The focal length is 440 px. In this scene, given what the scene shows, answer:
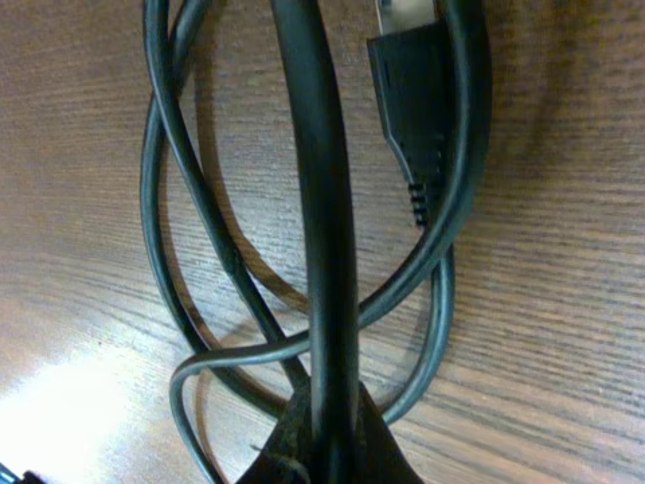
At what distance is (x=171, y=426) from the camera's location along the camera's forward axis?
239mm

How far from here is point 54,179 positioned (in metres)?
0.191

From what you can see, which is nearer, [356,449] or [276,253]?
[356,449]

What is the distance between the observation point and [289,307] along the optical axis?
139 millimetres

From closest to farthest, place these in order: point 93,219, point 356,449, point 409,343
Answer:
point 356,449 → point 409,343 → point 93,219

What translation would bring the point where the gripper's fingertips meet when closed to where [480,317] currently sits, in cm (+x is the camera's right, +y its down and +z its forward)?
(3.4, -1.7, 0.7)

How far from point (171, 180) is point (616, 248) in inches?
4.96

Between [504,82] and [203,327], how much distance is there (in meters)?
0.139

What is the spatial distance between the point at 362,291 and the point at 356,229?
0.73 inches

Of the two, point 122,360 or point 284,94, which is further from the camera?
point 122,360

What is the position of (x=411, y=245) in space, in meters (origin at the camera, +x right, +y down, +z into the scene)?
(0.021, 0.001, 0.104)

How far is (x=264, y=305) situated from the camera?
14.2 centimetres

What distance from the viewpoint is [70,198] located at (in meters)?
0.190

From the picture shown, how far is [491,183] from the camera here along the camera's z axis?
0.286 feet

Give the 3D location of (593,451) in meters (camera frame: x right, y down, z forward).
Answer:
(0.064, 0.049, 0.100)

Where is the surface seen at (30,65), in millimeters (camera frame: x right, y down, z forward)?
(-108, -65, 163)

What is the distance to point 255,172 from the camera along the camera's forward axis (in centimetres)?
12.3

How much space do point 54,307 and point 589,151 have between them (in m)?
0.279

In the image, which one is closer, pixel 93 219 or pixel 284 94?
pixel 284 94

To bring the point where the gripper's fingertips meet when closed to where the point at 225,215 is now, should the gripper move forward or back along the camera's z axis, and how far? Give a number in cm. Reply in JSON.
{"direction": "forward", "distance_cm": 4.3}

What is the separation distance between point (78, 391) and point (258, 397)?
0.200 meters

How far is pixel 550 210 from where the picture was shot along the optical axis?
0.083 metres

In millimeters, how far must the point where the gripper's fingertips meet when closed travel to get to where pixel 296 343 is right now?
35

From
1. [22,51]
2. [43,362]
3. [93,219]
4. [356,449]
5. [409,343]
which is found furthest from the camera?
[43,362]

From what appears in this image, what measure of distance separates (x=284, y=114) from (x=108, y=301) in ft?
0.501

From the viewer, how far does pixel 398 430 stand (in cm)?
13.5

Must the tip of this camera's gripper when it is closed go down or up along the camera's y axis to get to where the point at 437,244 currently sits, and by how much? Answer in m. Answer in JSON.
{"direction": "up", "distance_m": 0.034}
